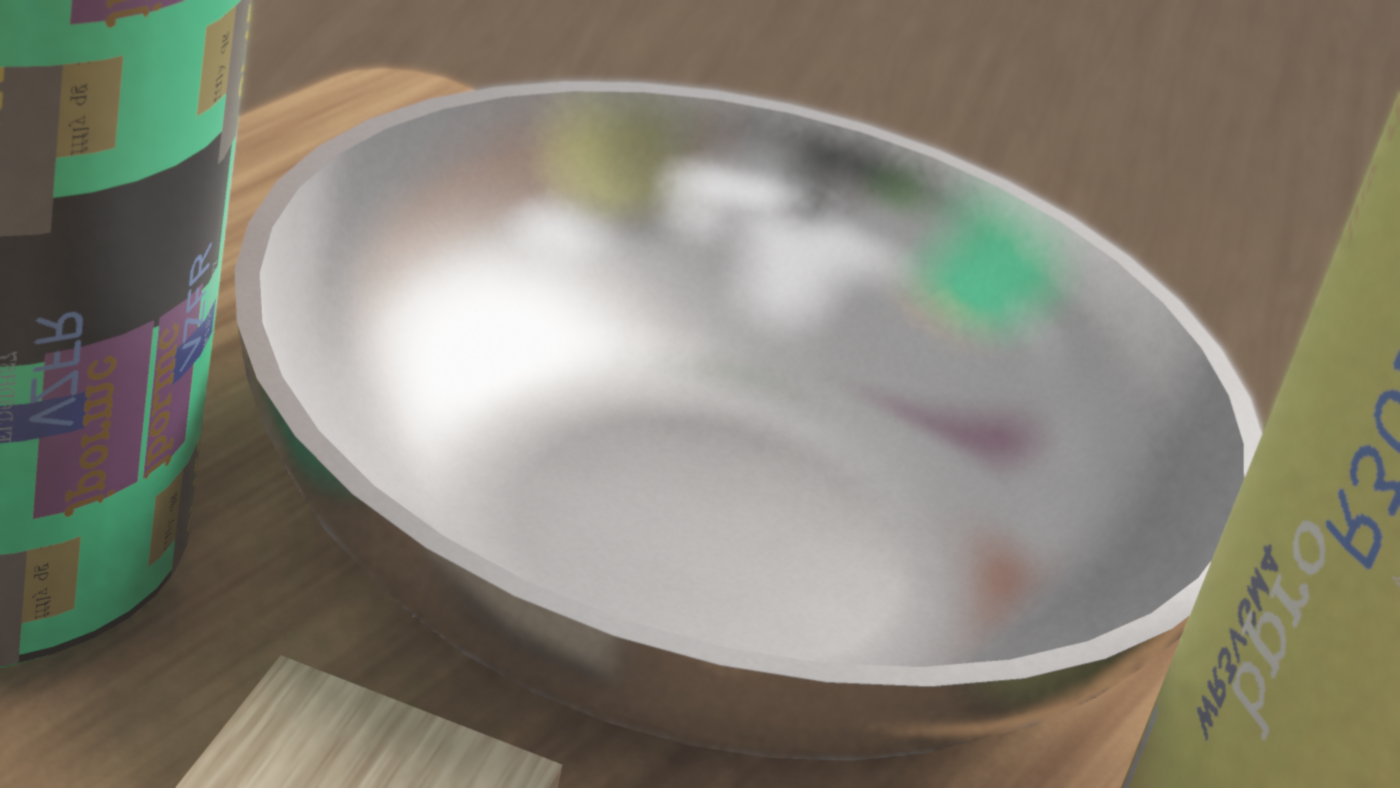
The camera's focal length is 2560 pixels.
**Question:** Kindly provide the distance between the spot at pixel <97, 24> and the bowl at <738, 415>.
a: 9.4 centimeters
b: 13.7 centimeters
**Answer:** b

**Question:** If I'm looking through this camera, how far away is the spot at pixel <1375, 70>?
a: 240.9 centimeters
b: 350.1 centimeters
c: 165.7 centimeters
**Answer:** a

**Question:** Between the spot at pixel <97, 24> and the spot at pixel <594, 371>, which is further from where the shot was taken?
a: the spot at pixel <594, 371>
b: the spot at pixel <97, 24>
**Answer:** a

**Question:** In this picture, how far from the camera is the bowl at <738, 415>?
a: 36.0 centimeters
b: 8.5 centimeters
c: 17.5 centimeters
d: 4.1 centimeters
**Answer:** a

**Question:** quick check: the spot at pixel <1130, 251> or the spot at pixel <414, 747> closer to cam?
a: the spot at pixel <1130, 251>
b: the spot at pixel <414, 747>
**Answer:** b

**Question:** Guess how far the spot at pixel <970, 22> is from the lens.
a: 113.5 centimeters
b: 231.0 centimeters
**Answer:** b

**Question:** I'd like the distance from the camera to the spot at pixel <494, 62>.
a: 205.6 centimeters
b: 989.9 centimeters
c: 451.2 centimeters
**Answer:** a

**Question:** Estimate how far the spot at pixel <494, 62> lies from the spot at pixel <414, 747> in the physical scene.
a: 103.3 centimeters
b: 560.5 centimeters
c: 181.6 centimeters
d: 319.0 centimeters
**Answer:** c

